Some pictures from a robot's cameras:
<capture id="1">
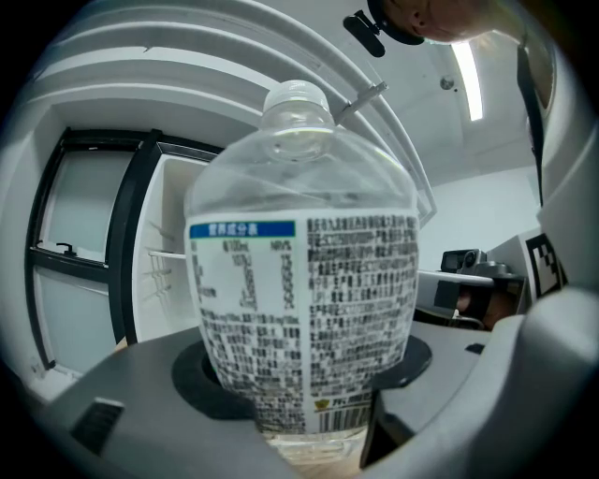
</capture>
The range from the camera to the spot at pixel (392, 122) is six hundred ninety millimetres.
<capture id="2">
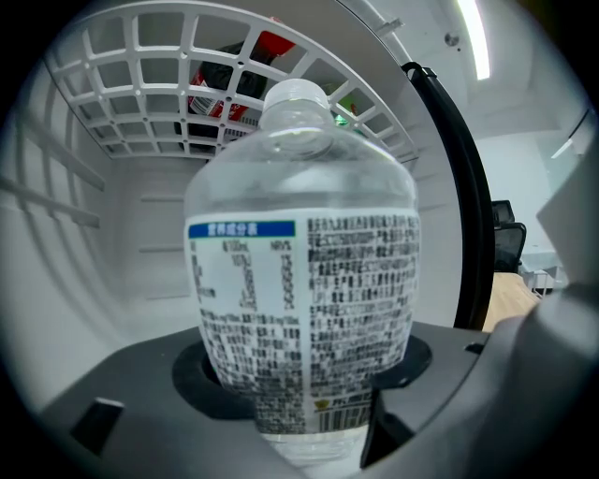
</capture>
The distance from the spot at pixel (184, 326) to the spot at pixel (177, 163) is one hundred ninety-nine millimetres.
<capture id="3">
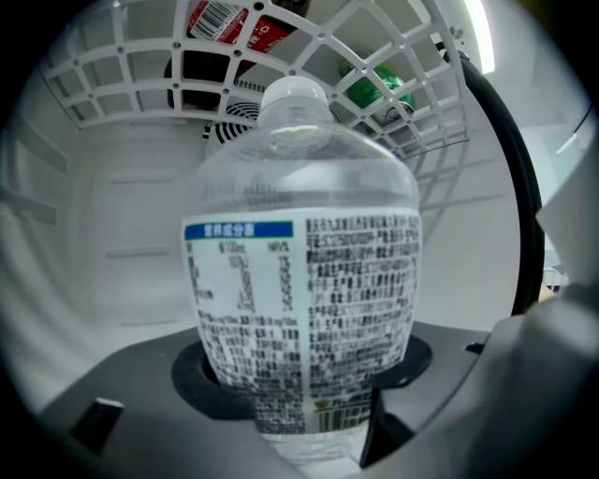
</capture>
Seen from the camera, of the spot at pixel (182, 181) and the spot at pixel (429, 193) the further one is the spot at pixel (429, 193).
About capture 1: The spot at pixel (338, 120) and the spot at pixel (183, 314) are one thousand two hundred thirty millimetres apart.
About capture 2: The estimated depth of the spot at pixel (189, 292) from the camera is one hundred thirty-six millimetres.
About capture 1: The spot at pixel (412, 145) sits eight hundred sixty millimetres from the camera.
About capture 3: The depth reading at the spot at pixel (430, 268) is one hundred thirty-eight millimetres.
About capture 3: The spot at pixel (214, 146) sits ninety-five millimetres from the camera.
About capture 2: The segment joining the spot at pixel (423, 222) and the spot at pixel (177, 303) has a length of three hundred sixteen millimetres.
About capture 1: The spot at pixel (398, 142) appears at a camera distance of nine hundred four millimetres.
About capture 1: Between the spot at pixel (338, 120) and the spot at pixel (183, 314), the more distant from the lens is the spot at pixel (338, 120).
